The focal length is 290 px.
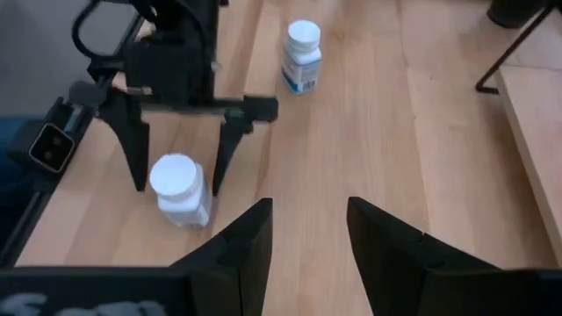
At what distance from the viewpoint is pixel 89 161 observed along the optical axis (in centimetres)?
33.3

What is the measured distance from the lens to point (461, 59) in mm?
443

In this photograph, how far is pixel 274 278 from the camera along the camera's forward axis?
0.924ft

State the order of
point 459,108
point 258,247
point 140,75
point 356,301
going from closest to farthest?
point 258,247 < point 140,75 < point 356,301 < point 459,108

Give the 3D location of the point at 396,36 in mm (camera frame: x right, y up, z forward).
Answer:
(188, 201, 463)

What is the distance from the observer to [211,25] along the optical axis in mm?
257

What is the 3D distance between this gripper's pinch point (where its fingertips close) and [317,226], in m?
0.208

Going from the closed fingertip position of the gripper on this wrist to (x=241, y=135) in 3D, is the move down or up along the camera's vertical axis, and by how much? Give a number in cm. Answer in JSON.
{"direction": "up", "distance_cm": 4.0}

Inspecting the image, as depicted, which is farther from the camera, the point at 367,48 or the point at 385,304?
the point at 367,48

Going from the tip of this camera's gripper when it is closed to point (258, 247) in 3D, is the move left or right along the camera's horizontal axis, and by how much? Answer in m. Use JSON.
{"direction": "left", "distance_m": 0.017}

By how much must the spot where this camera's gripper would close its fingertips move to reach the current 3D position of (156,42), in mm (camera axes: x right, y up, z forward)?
(-104, 105, 101)

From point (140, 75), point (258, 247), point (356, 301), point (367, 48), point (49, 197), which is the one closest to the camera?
point (258, 247)

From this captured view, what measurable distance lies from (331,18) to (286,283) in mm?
419

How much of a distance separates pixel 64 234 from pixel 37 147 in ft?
0.310

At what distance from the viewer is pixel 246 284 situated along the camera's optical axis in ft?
0.207

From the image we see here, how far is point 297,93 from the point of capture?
390 millimetres

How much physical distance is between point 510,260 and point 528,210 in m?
0.070

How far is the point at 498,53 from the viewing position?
45.2 cm

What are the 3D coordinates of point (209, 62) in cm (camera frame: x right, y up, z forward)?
(-6.0, 8.0, 23.5)

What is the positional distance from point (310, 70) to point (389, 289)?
0.320 meters

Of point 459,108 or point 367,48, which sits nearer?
point 459,108

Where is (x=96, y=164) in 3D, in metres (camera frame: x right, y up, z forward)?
(-0.219, -0.007, 0.331)

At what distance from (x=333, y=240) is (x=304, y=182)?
72mm

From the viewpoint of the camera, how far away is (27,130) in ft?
0.954

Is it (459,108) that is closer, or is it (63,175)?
(63,175)

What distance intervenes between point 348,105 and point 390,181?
0.118 meters

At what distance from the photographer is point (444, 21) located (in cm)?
48.8
